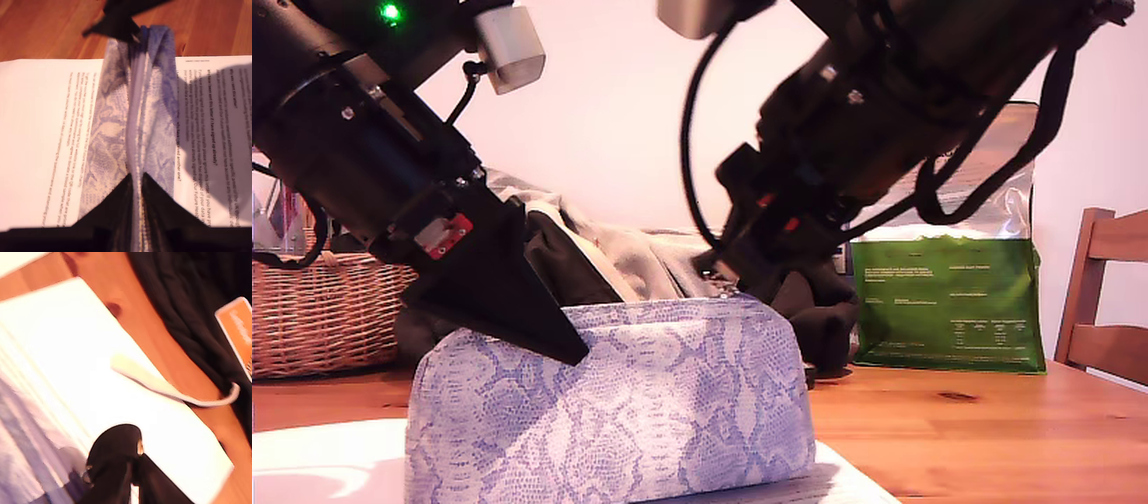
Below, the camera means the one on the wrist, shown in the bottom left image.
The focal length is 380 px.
In this image, the depth of the point at (124, 415) is roughly twenty-nine centimetres.
As far as I can tell, the point at (42, 465) is twenty-three centimetres from the camera.
Looking through the camera, the point at (103, 472) is about thirteen centimetres away.
